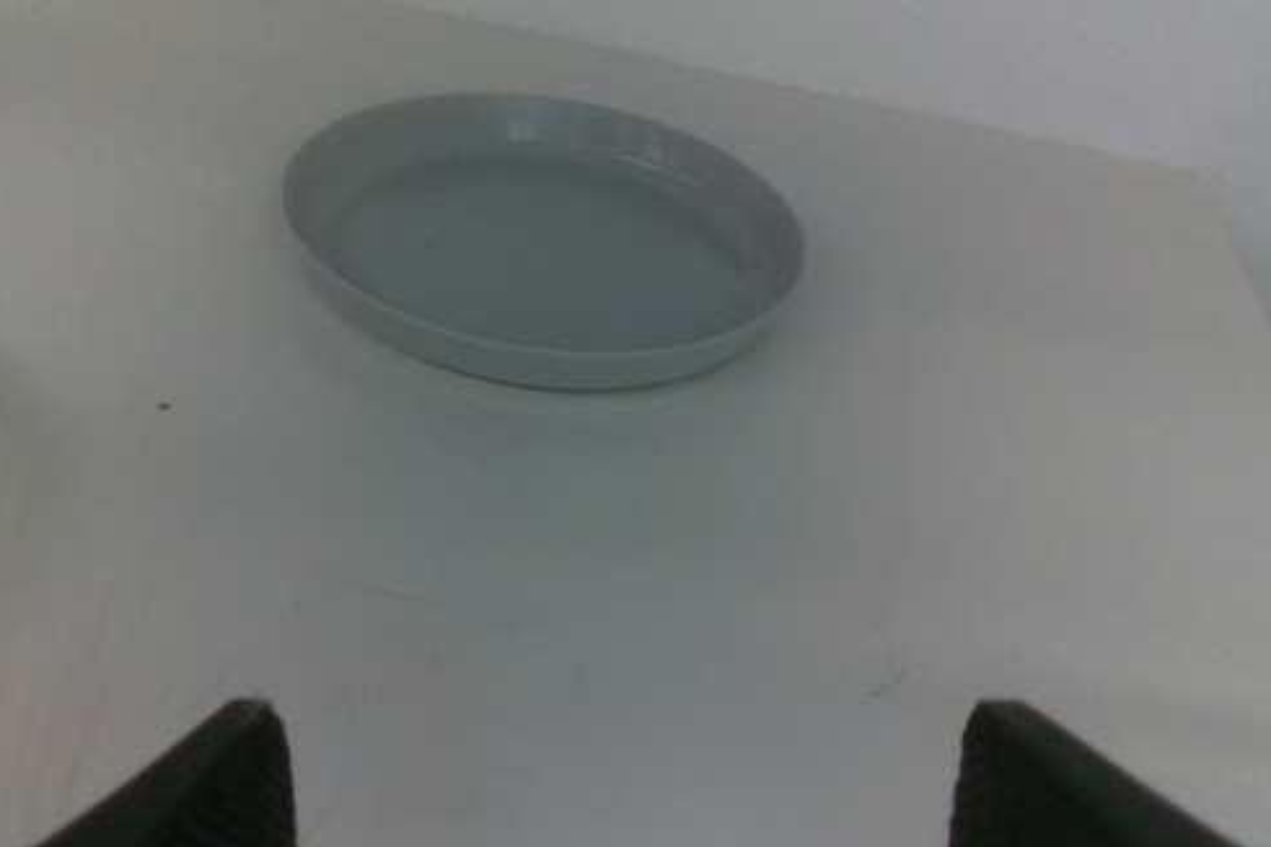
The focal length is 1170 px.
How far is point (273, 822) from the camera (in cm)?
10.9
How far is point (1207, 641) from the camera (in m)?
0.314
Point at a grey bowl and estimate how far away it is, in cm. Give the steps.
Position in the image: (544, 242)
Endpoints: (289, 214), (799, 271)
Span in the image = sqrt((799 - 289)^2 + (271 - 214)^2) = 513 px
Real span ≈ 17.9 cm
Distance = focal length * real span / span in the image = 1170 * 17.9 / 513 = 40.8 cm
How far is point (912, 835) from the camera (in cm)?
25.4
